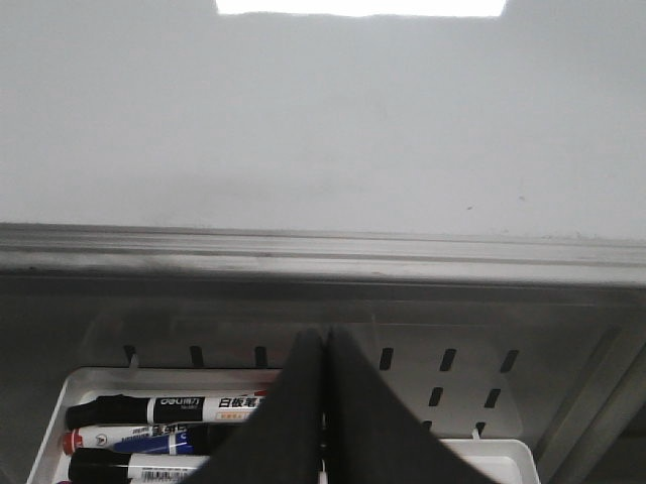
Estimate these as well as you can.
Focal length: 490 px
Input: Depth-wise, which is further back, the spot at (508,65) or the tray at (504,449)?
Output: It's the tray at (504,449).
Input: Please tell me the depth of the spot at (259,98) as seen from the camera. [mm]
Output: It's about 200 mm away.
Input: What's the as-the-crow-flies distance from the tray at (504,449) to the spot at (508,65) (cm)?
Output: ~28.5 cm
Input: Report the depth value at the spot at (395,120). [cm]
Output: It's 20.1 cm away.
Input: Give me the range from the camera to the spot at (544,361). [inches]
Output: Approximately 12.0 in.
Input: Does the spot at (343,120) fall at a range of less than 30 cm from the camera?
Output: yep
